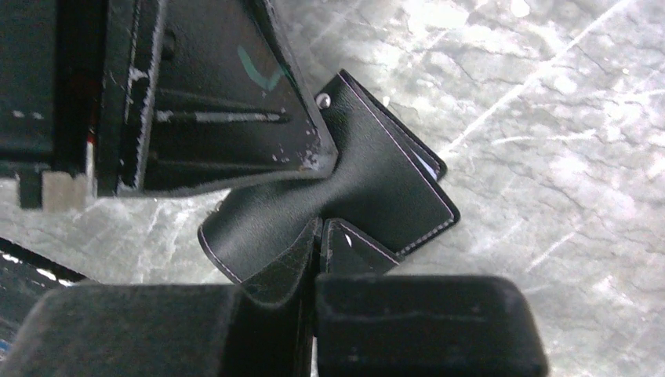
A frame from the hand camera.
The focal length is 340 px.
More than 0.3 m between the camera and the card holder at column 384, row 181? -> nope
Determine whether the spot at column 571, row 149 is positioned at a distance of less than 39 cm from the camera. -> yep
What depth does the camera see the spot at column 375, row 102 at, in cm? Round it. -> 15 cm
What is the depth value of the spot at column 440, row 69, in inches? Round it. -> 6 in
